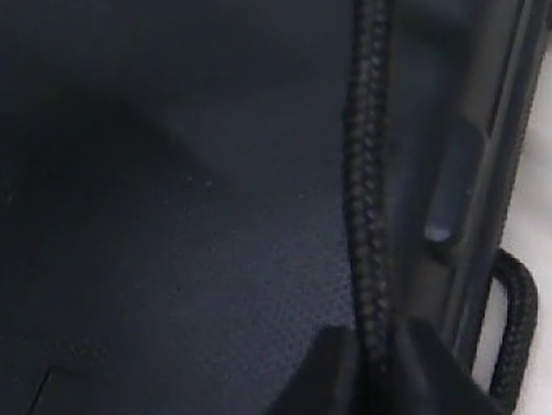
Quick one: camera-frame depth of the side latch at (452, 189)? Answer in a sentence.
That's 6.1 inches.
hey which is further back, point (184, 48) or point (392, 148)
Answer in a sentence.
The more distant is point (184, 48).
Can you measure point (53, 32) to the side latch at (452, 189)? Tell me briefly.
Straight line: 5.0 inches.
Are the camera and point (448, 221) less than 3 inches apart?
No.
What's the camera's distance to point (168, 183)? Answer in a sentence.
The depth is 7.1 inches.
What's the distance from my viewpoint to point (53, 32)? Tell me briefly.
Estimated at 8.9 inches.
